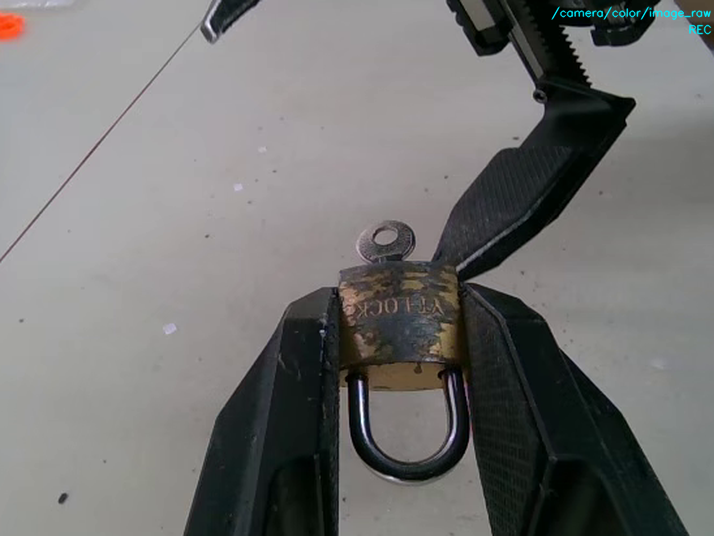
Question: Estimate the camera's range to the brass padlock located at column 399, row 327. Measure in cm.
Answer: About 9.1 cm.

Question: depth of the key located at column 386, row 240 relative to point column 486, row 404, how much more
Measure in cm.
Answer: Looks like 3.6 cm.

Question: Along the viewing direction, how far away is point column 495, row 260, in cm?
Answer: Close to 12.0 cm.

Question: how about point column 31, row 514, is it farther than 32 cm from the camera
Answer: nope

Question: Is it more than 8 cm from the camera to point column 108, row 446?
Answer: yep

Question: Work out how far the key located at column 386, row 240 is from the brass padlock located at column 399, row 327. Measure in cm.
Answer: Looks like 2.9 cm.

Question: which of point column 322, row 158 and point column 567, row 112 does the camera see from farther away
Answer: Point column 322, row 158 lies farther out.

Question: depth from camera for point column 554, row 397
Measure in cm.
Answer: Looks like 6.5 cm.

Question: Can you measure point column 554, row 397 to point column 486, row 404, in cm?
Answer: roughly 1.6 cm

